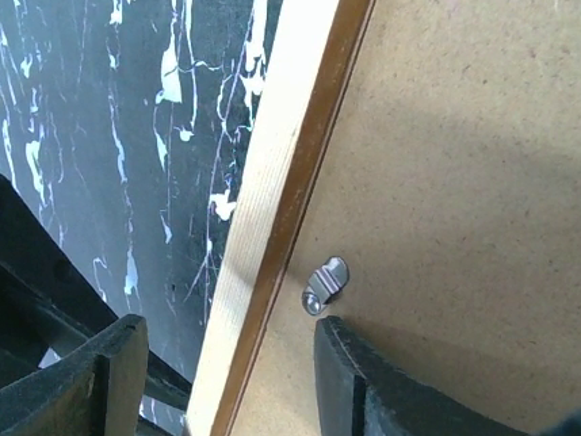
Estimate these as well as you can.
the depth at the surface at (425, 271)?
0.125 m.
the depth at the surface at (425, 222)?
0.122 m.
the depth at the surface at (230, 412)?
0.202 m.
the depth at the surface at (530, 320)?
0.109 m.
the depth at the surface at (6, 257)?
0.182 m.
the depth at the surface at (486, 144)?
0.108 m.
